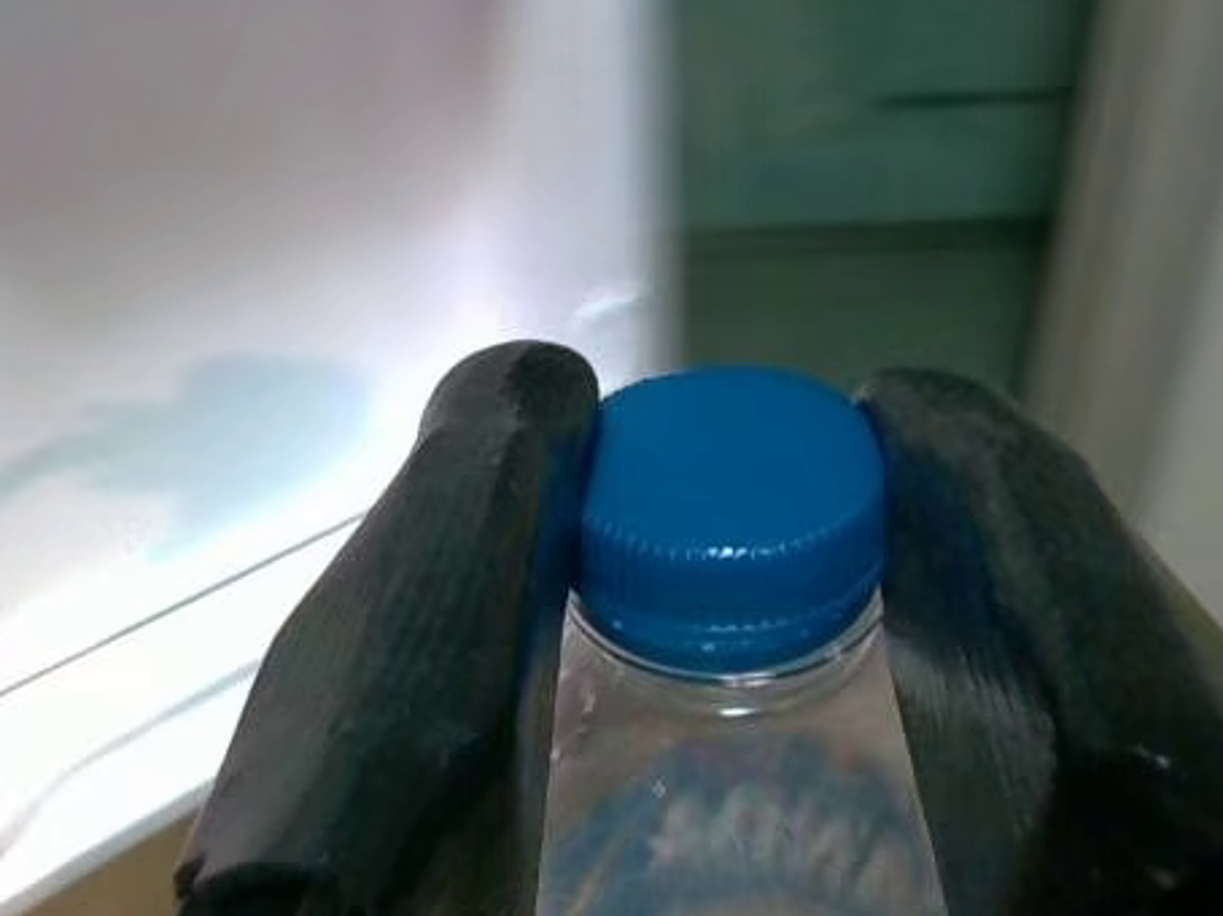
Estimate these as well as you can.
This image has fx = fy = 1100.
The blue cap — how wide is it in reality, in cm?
2.3
